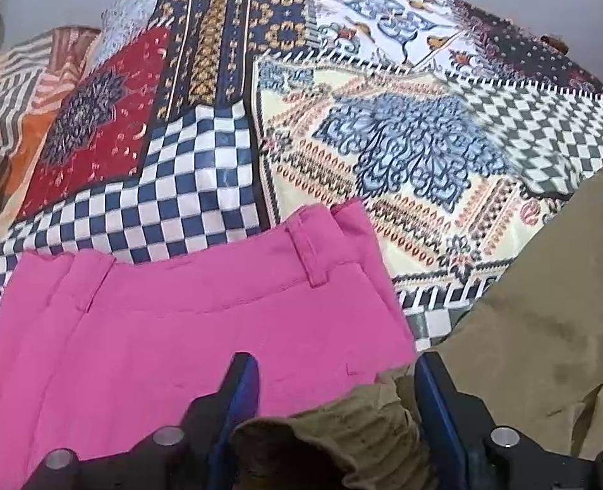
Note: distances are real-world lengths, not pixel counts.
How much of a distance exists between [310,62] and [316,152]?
12.6 cm

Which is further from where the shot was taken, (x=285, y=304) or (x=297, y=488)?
(x=285, y=304)

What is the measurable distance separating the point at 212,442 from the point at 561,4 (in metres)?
1.848

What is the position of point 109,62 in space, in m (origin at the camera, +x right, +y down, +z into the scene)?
(-0.209, -0.196, 0.349)

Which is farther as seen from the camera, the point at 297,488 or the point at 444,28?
the point at 444,28

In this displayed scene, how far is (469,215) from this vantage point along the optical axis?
0.711ft

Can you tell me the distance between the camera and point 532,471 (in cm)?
5.6

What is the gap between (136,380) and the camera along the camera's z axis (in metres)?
0.182

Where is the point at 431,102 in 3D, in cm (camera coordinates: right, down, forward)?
(10.1, -11.5, 28.3)

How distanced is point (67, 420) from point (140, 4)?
1.549 ft

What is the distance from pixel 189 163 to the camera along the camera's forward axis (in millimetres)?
257

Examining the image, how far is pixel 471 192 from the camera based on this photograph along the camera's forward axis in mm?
221

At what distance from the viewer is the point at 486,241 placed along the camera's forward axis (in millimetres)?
212

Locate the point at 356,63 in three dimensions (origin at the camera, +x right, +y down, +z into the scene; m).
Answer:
(0.048, -0.171, 0.336)

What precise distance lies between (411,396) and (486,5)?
157.9cm

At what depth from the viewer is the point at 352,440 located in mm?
98

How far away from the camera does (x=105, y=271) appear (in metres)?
0.236

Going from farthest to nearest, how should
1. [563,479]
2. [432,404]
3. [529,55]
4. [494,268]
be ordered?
1. [529,55]
2. [494,268]
3. [432,404]
4. [563,479]

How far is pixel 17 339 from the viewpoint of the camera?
0.183 m

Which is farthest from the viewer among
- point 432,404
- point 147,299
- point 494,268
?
point 147,299

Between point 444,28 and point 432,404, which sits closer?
point 432,404

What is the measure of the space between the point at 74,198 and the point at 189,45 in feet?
0.589

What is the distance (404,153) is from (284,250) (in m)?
0.099
